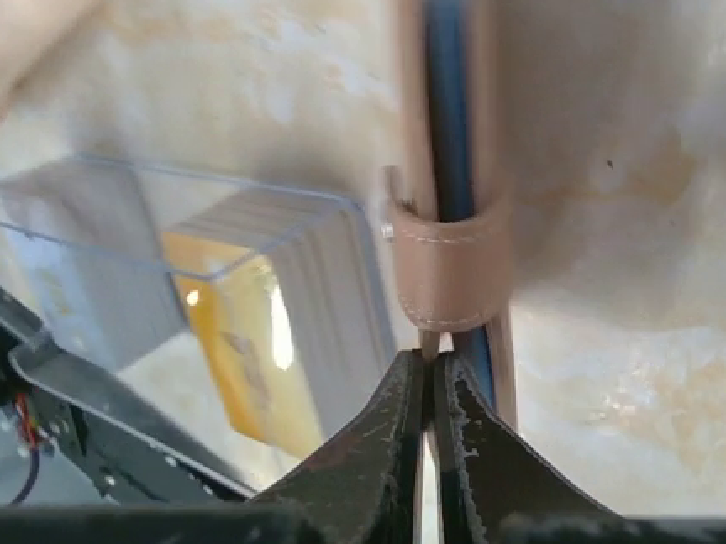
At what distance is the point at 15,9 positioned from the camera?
27.1 cm

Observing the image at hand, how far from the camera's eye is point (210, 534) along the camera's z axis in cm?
3.4

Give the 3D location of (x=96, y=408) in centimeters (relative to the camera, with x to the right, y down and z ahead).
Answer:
(-17.1, 8.9, 49.5)

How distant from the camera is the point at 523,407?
0.796 feet

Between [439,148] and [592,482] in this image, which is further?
[592,482]

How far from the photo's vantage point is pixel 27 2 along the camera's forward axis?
0.27 meters

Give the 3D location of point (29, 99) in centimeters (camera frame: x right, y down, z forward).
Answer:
(-16.0, -8.4, 37.2)

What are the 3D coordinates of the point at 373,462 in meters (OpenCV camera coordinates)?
(0.002, 0.023, 0.089)

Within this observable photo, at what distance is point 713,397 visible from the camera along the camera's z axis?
0.625ft

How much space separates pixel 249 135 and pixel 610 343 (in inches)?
5.86

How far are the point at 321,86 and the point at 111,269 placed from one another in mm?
152

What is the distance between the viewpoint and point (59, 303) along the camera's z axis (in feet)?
1.16

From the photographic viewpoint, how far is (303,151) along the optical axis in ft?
0.84

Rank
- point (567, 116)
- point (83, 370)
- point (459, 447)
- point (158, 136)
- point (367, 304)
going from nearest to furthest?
1. point (459, 447)
2. point (567, 116)
3. point (367, 304)
4. point (158, 136)
5. point (83, 370)

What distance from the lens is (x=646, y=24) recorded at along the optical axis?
15.7 cm

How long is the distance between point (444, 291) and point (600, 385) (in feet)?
0.36

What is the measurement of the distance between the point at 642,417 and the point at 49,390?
441 mm

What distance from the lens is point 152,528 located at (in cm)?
3.4

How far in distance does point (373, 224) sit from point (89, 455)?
411 millimetres

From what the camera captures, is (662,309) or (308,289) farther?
(308,289)

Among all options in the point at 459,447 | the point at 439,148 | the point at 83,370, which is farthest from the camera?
the point at 83,370

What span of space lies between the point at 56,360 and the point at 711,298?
471mm

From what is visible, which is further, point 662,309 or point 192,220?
point 192,220
